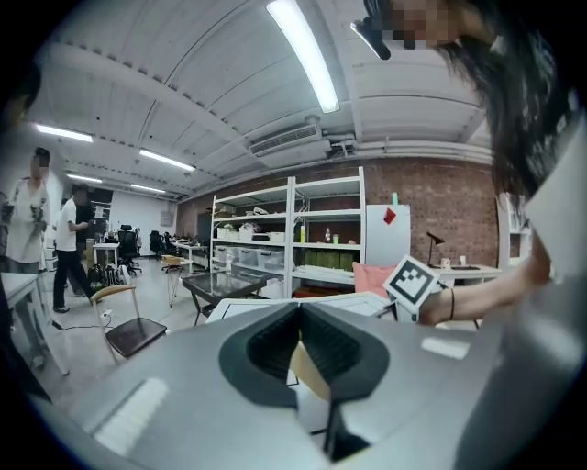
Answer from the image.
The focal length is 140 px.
sensor-to-white shelving near (290, 233) distance: 2.01 m.
estimated depth of pixel (185, 247): 3.47 m.
distance camera to pixel (193, 247): 3.49 m.
farther item, pixel (225, 159) vs pixel (253, 252): Pixel (225, 159).
pixel (194, 171) z distance from camera: 3.31 m.
